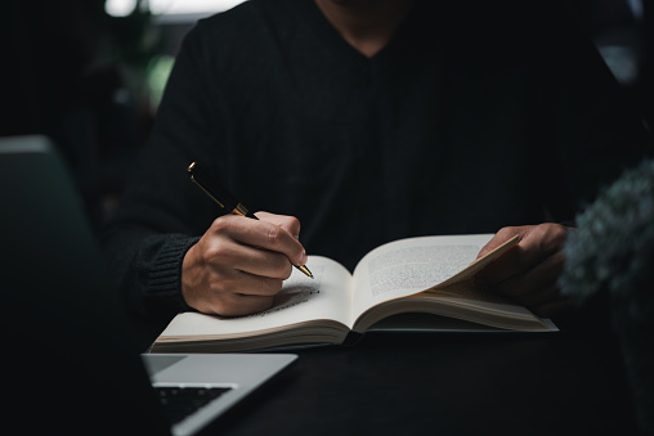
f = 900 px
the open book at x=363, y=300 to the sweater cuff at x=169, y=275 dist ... 17 centimetres.
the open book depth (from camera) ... 67 centimetres.
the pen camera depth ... 73 centimetres.
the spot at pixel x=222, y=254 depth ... 68 centimetres.
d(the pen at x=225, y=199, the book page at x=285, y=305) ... 10 centimetres.
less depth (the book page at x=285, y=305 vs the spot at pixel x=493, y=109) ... The book page at x=285, y=305.
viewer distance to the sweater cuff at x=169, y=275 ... 74 centimetres.
